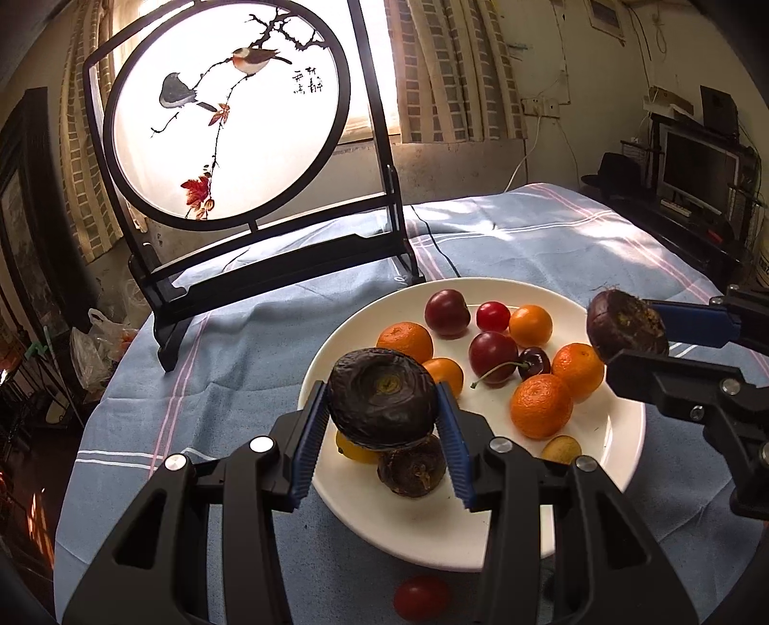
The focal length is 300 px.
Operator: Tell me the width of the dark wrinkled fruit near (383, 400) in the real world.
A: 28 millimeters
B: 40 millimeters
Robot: B
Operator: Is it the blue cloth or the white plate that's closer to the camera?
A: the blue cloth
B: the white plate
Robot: B
